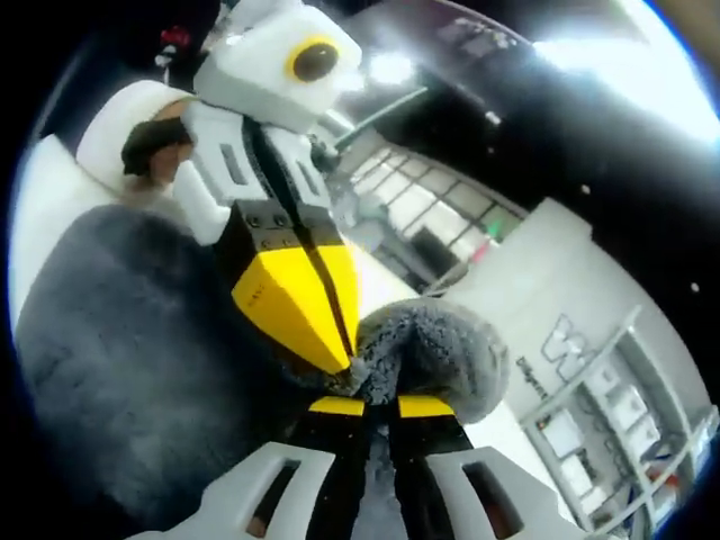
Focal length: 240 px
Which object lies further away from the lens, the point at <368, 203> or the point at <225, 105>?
The point at <368, 203>, by depth.
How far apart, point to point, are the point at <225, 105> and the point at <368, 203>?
It comes to 252.3 centimetres.
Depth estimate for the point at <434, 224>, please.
Its depth is about 420.2 centimetres.
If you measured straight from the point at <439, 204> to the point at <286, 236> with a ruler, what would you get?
Just about 463.7 centimetres.
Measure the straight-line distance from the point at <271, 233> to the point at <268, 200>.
~1.6 centimetres
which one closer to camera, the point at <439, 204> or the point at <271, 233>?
It looks like the point at <271, 233> is nearer.
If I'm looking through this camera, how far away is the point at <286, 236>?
I'd estimate 8.3 centimetres.
